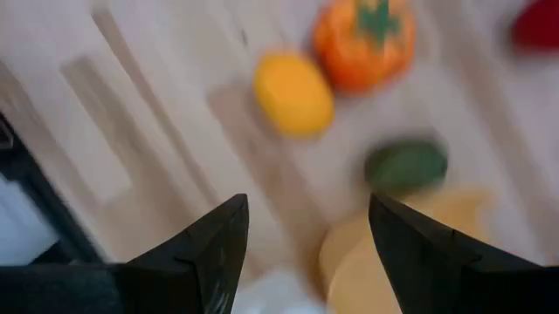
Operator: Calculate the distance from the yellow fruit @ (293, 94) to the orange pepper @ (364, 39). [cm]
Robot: 6.2 cm
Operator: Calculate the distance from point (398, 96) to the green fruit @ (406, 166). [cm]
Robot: 7.6 cm
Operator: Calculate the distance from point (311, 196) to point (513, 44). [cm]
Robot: 25.1 cm
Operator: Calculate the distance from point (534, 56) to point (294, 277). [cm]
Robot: 32.3 cm
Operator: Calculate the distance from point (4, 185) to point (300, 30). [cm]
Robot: 27.5 cm
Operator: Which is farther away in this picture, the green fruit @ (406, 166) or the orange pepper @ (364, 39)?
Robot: the green fruit
